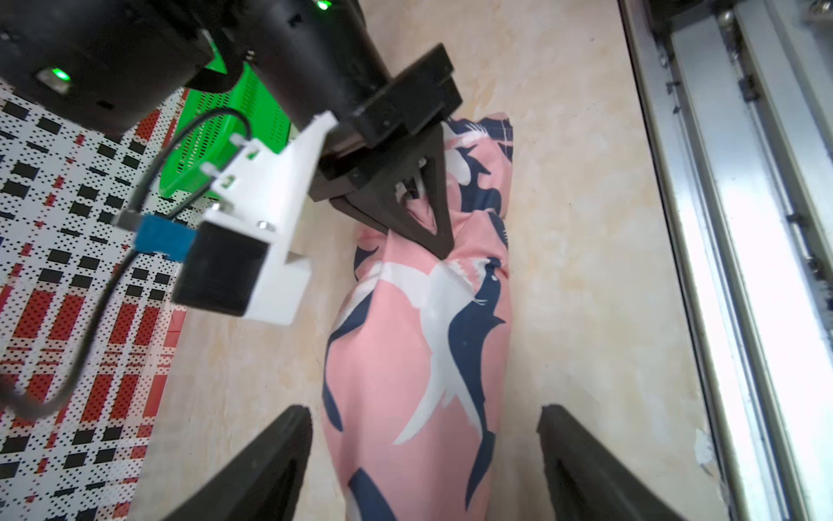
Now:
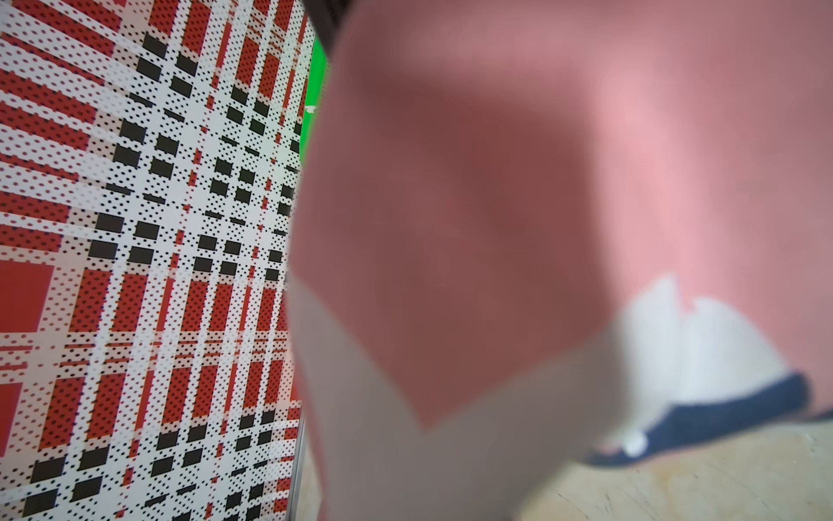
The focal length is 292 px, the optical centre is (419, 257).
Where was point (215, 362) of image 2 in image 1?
[51, 371]
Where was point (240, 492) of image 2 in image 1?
[63, 517]
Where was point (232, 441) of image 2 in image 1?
[60, 457]
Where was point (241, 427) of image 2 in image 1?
[75, 442]
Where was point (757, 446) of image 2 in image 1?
hidden
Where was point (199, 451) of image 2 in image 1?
[15, 464]
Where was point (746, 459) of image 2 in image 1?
hidden
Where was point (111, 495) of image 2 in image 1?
out of view
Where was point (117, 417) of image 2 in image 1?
out of view
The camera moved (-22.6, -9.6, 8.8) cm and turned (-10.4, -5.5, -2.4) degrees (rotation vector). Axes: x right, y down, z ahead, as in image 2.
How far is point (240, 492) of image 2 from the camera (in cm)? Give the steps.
Same point in image 1: (63, 517)
Lens distortion: small, but non-square pixels can throw off triangulation
Depth ~ 47.3 cm
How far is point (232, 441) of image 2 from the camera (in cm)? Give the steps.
Same point in image 1: (60, 457)
Lens distortion: small, but non-square pixels can throw off triangulation
Depth ~ 46.5 cm
